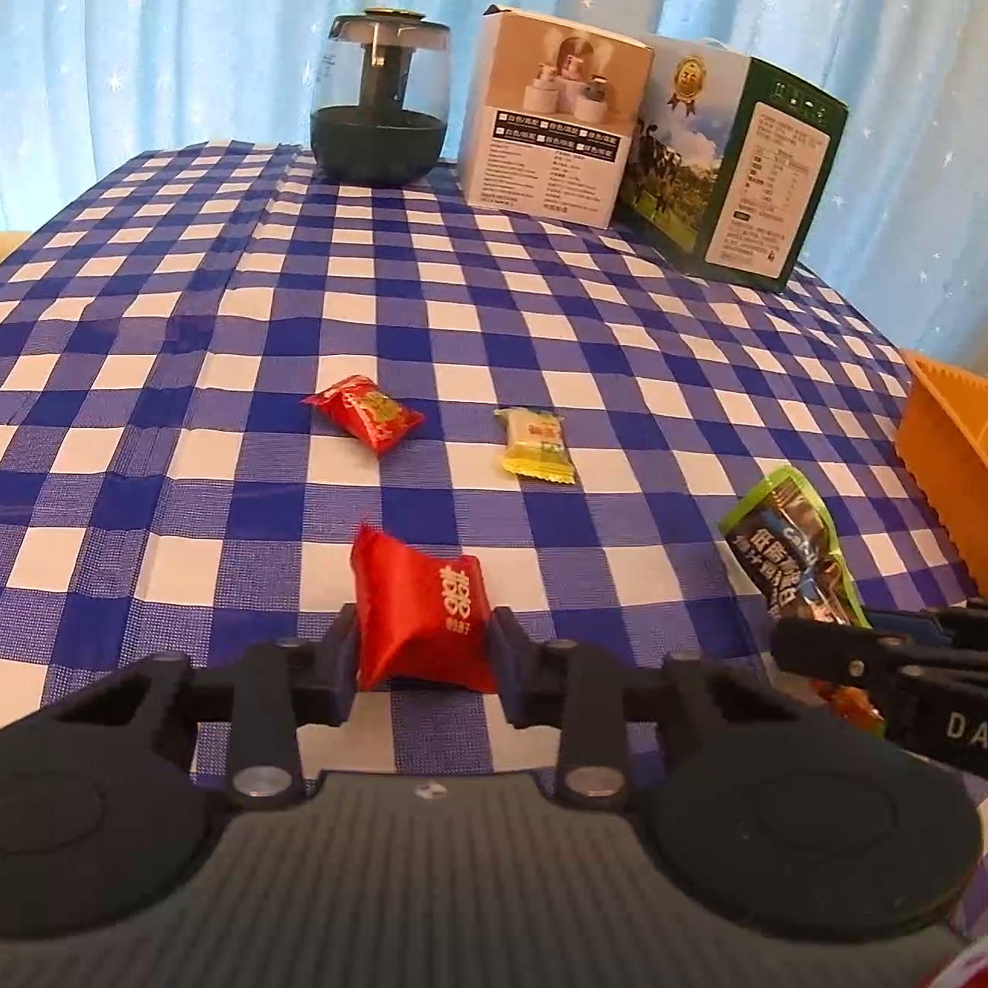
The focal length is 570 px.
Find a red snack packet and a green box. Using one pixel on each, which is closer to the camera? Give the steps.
Red snack packet: pixel (353, 403), depth ~ 22.6 cm
Green box: pixel (733, 149), depth ~ 34.0 cm
Compare the depths: 22.6 < 34.0
Closer to the camera: red snack packet
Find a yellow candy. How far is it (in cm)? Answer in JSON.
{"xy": [535, 451], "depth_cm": 23.2}
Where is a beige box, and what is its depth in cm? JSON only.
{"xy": [556, 90], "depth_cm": 37.9}
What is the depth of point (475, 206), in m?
0.45
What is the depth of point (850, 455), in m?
0.29
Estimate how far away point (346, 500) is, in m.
0.21
